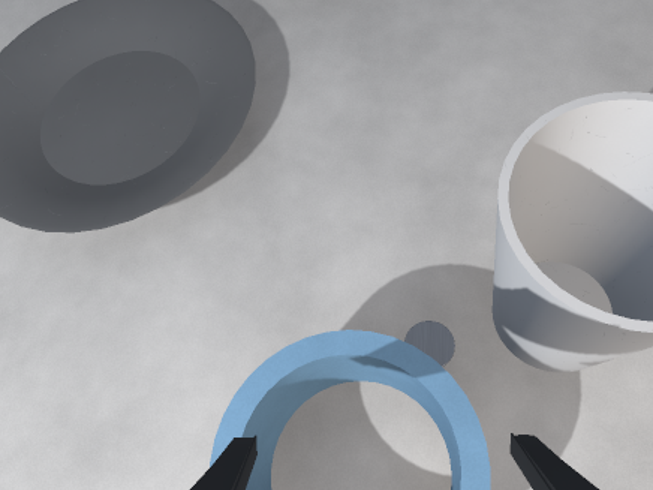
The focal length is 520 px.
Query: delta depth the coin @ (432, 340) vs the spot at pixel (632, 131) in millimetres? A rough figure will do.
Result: 64 mm
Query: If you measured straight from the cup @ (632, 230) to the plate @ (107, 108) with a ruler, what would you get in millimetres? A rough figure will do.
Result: 287 mm
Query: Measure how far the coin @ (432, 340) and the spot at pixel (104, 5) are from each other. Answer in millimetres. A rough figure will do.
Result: 290 mm
